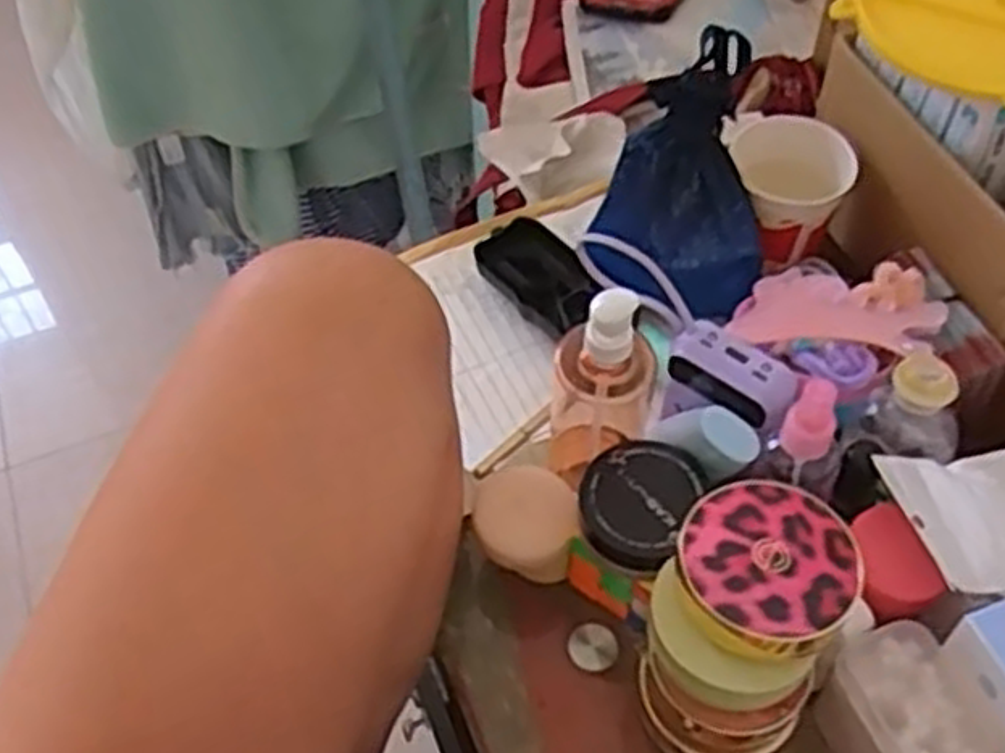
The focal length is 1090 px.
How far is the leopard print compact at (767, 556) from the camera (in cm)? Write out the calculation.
Opposite edges: (673, 566), (863, 567)
True size: about 8.2 cm
Size in the image = sqrt((863 - 673)^2 + (567 - 566)^2) = 190 px
Distance = focal length * true size / size in the image = 1090 * 8.2 / 190 = 47.0 cm
